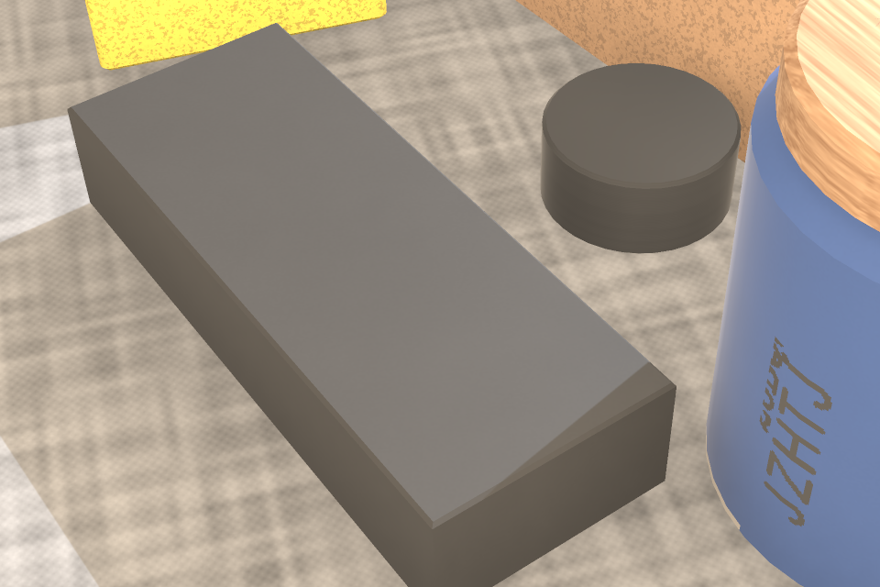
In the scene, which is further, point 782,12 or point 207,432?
point 782,12

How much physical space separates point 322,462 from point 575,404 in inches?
2.32

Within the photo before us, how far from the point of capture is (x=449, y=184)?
36.4 cm

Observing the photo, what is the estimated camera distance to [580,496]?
1.059ft

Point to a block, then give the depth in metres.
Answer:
[375, 312], 0.335 metres

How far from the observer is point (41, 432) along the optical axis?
357 mm

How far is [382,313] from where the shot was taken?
1.100ft

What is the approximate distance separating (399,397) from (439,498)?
0.089ft

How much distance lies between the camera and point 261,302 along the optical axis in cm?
33.9

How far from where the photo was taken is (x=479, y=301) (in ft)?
1.106

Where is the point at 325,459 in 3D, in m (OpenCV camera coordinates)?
(-0.024, 0.036, 0.333)

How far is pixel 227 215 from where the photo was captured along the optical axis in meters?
0.359

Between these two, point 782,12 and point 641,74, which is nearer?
point 782,12

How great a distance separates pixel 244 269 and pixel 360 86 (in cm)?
11.5

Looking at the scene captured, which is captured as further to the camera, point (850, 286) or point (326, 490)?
point (326, 490)

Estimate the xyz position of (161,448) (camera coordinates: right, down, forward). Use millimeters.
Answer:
(-63, 35, 353)

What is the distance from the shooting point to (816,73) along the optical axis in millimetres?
261

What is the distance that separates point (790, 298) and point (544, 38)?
20.3 cm
